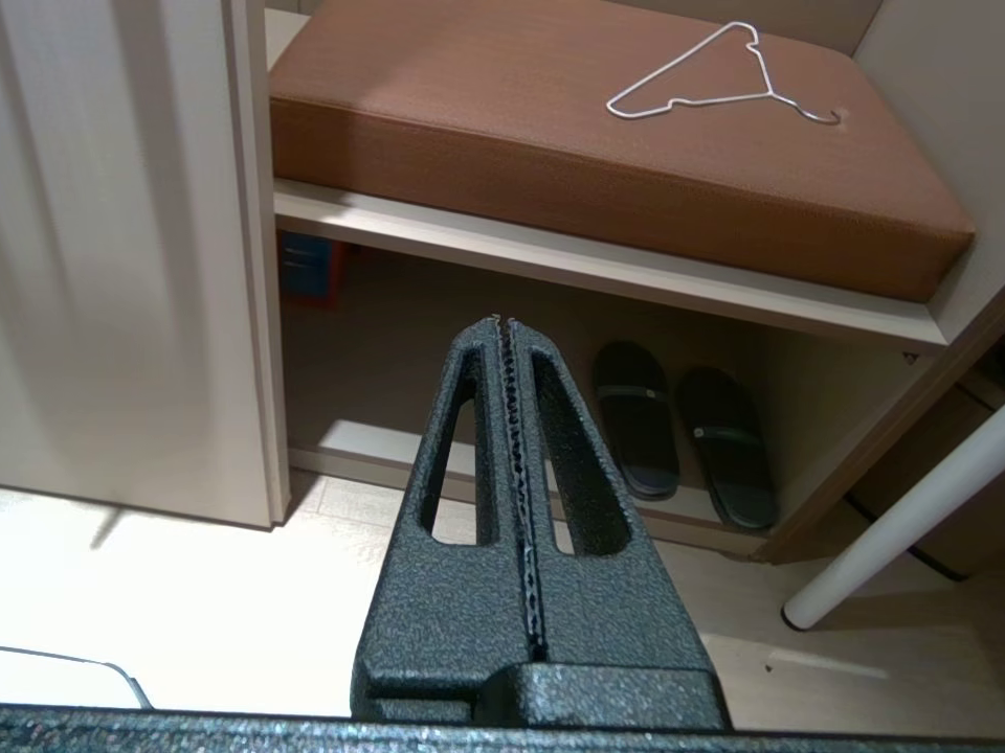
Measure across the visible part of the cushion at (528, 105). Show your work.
Physical size: about 65.5 cm
Opposite edges: (281, 57), (946, 188)
Size in the image = sqrt((946 - 281)^2 + (188 - 57)^2) = 678 px
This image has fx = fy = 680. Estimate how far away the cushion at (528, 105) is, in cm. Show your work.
Distance = focal length * physical size / size in the image = 680 * 65.5 / 678 = 65.7 cm
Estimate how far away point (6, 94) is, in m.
0.481
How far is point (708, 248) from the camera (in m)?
0.654
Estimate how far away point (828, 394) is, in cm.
80.5
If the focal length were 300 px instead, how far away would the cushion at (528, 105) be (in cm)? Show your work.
Distance = focal length * physical size / size in the image = 300 * 65.5 / 678 = 29.0 cm
